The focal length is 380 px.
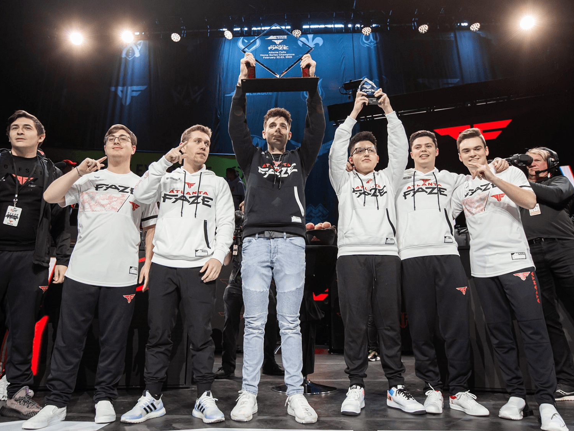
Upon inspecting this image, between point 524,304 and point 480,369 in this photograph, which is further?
point 480,369

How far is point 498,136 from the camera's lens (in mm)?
7580

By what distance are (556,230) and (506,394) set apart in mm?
1283

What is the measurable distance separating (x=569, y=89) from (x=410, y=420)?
7491 millimetres

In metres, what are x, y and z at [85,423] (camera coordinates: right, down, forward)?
(-1.12, 1.16, 2.07)

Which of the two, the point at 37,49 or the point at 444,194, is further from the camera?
the point at 37,49

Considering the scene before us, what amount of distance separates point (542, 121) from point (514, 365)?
6607 millimetres

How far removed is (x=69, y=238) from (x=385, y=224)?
89.2 inches

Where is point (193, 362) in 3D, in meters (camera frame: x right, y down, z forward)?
(-0.57, 0.88, 2.26)

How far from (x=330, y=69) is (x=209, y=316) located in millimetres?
8113

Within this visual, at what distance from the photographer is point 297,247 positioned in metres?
2.43

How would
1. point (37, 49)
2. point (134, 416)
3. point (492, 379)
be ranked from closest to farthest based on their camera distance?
point (134, 416) < point (492, 379) < point (37, 49)

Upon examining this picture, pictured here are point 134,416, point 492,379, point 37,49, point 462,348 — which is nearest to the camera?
point 134,416

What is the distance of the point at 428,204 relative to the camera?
9.01 ft

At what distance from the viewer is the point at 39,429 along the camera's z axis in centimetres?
197

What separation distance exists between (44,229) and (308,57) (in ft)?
7.04

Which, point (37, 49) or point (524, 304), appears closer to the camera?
point (524, 304)

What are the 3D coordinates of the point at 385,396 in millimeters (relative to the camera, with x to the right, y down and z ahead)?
(723, 1336, 2817)

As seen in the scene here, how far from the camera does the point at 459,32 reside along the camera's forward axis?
8.95 metres

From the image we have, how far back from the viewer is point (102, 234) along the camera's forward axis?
2376mm

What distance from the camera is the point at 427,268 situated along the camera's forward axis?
8.51ft

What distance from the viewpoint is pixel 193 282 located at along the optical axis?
231cm

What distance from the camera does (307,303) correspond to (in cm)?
322
